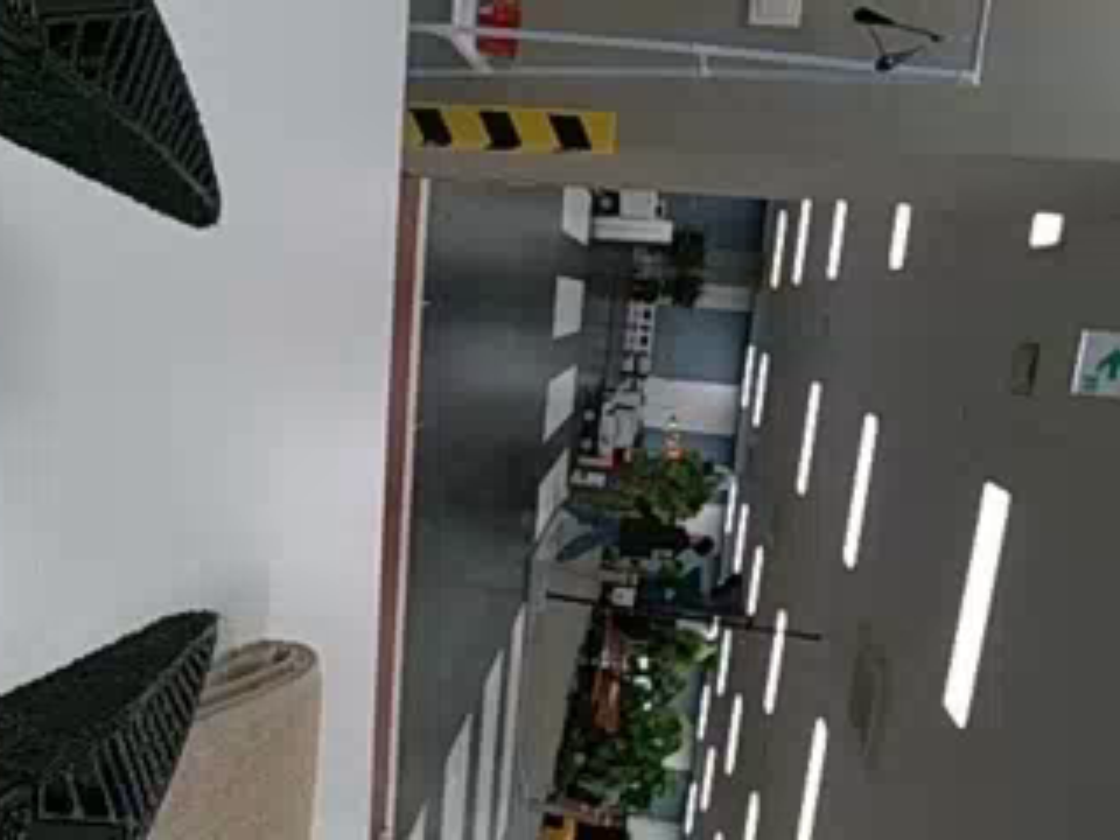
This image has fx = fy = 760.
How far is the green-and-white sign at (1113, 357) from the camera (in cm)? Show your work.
Real size ≈ 21.7 cm
Edge pixels: (1110, 398), (1115, 335)
Apparent size = sqrt((1115 - 1110)^2 + (398 - 335)^2) = 63 px
Distance from the camera = focal length * real size / apparent size = 760 * 21.7 / 63 = 261.8 cm
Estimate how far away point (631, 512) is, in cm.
893.9
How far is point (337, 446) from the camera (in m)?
0.455
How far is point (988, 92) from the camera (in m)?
1.752
